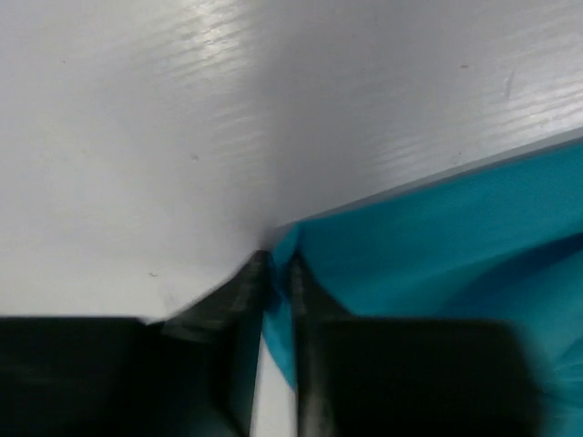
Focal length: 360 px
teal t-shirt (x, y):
(437, 246)
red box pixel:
No red box in view
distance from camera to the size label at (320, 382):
Not in frame
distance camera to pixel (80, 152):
126 millimetres
